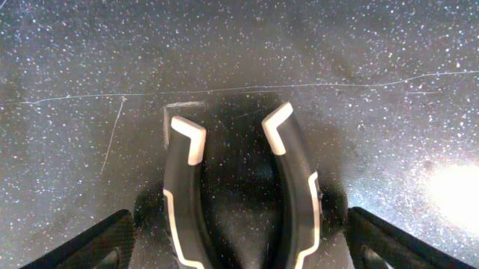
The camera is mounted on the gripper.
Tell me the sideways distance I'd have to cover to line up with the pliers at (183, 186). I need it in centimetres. 1.8 cm to the left.
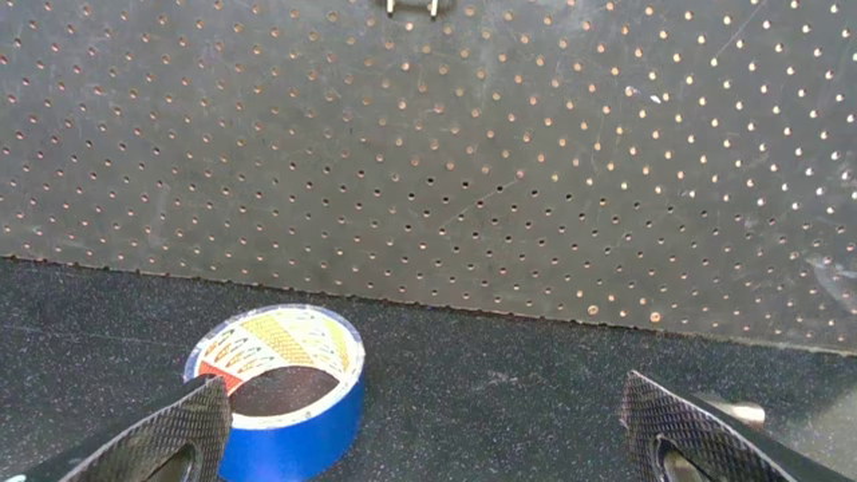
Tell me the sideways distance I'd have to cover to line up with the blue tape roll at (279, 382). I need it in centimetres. 9.8 cm to the left.
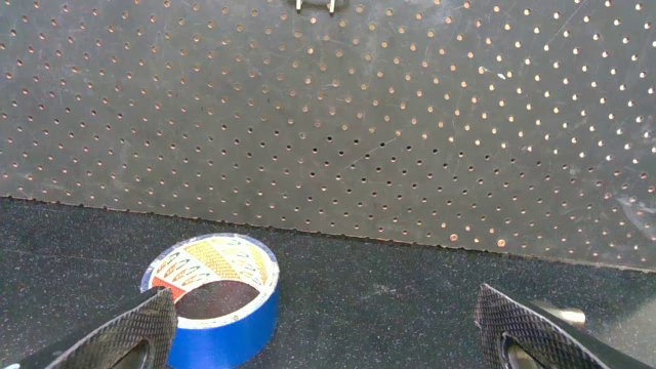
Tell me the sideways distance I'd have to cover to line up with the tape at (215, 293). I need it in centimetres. 9.6 cm to the left.
